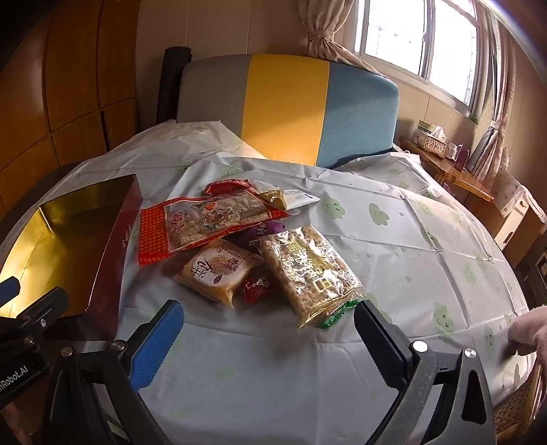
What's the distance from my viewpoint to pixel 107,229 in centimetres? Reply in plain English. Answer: I'd say 27 cm.
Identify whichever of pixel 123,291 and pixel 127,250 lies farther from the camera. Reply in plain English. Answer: Pixel 127,250 is the farther one.
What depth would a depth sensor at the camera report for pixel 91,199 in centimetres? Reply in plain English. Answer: It's about 29 cm away.
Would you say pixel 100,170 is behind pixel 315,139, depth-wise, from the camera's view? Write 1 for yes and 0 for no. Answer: 0
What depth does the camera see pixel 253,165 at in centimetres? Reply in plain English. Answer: About 43 cm from the camera.
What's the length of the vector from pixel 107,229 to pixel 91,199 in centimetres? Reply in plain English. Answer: I'd say 10 cm.
